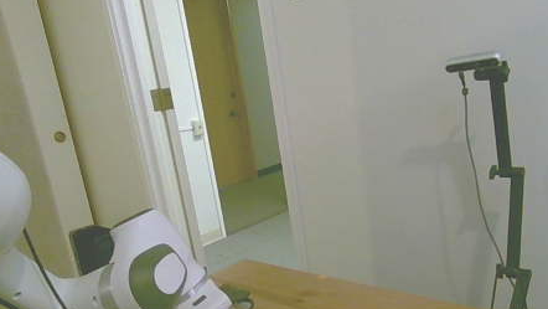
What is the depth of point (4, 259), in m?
0.51
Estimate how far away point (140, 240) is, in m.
0.65
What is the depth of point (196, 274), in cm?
71.9
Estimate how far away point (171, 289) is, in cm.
63.0
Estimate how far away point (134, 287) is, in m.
0.59
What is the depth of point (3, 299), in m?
0.56
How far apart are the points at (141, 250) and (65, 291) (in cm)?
11.2
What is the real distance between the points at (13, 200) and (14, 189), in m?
0.01
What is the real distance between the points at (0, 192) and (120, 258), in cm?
19.4
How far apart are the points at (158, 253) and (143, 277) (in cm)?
4.4
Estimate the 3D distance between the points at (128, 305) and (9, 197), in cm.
19.7
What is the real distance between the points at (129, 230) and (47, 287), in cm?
12.0
